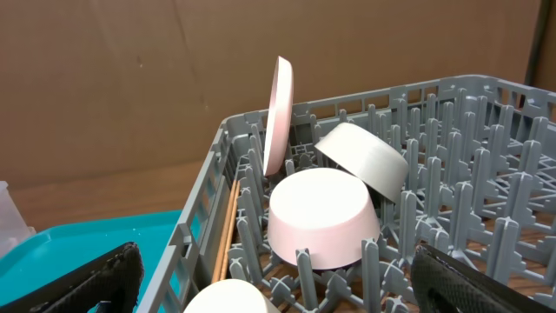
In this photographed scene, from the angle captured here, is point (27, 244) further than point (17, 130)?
No

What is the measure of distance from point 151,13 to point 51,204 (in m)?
0.435

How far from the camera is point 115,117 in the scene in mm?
603

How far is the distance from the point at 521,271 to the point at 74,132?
0.778m

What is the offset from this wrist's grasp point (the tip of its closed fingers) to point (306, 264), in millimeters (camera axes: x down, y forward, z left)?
(48, 119, -24)

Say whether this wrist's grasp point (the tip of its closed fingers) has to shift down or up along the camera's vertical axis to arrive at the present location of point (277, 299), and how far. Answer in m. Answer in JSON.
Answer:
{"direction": "down", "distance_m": 0.101}

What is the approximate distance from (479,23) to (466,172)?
1.094 feet

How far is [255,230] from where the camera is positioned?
33.3 cm

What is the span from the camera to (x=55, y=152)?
0.641 metres

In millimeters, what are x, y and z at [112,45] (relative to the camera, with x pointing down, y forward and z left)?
(-212, 540, 315)

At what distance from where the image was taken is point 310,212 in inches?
10.11

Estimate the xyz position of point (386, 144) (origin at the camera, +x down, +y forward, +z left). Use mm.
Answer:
(-11, 301, -118)

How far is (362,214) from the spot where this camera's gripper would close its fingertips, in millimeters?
177

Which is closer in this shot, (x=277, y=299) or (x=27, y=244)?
(x=277, y=299)

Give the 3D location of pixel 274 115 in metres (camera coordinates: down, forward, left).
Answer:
(-0.051, 0.356, 0.001)

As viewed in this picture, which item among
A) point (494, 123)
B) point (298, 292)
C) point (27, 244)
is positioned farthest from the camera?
point (494, 123)

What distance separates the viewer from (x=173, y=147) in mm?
632

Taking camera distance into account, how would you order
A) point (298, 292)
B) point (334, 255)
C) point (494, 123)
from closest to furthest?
point (334, 255) → point (298, 292) → point (494, 123)

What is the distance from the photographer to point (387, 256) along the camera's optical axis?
301 millimetres

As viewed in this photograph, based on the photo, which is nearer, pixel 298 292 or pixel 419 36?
pixel 298 292

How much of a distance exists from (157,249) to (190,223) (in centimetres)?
15.1

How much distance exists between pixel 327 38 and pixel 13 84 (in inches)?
25.32

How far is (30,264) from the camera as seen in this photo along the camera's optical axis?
16.00 inches

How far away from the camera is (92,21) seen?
0.523 metres

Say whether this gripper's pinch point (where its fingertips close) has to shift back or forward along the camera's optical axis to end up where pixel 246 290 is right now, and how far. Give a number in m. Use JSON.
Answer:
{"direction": "forward", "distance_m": 0.078}

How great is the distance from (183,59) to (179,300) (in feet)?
1.500

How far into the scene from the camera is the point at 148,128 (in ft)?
2.008
